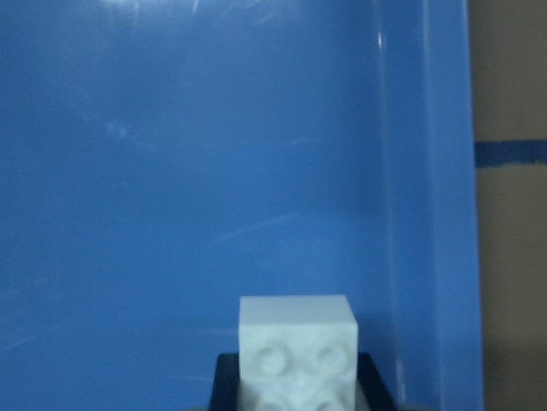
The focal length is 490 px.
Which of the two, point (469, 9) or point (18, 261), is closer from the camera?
point (469, 9)

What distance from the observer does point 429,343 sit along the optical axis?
176 mm

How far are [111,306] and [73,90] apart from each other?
0.302ft

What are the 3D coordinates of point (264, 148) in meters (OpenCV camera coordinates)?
(-0.004, -0.023, 0.196)

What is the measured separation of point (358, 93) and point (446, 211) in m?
0.06

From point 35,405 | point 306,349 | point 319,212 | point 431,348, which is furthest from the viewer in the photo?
point 35,405

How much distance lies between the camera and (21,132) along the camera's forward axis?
206 millimetres

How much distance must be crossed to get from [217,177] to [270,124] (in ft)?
0.10

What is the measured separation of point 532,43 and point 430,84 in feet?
0.18

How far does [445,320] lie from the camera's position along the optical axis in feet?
0.55

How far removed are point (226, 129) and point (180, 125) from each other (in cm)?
1.9

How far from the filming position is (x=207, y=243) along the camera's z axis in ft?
0.67

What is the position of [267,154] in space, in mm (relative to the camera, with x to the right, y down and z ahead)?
(-2, -20, 196)

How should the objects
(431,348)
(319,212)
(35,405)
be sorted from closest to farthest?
1. (431,348)
2. (319,212)
3. (35,405)

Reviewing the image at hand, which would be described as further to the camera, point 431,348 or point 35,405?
point 35,405

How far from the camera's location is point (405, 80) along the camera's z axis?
0.576 feet

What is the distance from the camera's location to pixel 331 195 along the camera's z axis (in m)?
0.20

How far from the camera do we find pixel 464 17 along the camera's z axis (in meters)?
0.16

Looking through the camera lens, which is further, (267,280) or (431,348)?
(267,280)

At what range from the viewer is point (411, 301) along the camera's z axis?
0.618 ft

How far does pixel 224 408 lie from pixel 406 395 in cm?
10.2

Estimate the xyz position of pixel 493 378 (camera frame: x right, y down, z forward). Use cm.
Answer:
(8.7, 6.8, 19.7)

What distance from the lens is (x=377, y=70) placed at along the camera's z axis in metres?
0.19
